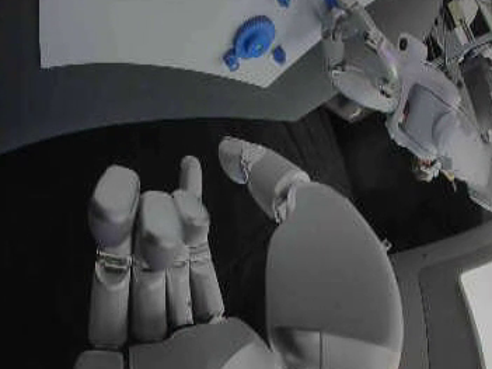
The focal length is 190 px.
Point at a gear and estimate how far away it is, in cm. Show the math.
Pixel: (253, 35)
Edges: (255, 17), (255, 56)
Span in pixels = 56 - 17 = 39 px
Real span ≈ 4.5 cm
Depth = focal length · real span / span in pixels = 190 · 4.5 / 39 = 21.9 cm
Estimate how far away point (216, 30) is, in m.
0.190
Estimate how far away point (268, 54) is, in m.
0.273
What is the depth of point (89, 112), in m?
0.208
